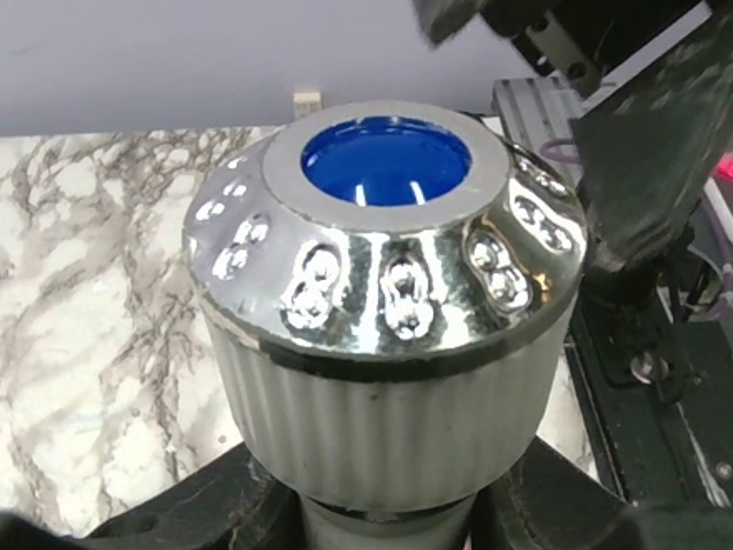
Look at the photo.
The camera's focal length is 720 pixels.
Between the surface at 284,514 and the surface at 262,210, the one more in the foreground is the surface at 262,210.
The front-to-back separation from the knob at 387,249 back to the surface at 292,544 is 0.030 metres.
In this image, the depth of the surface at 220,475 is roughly 0.092 metres.
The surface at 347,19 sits 0.756 metres from the camera.
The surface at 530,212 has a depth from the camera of 0.063 metres.
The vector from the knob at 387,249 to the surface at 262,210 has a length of 0.012 metres.
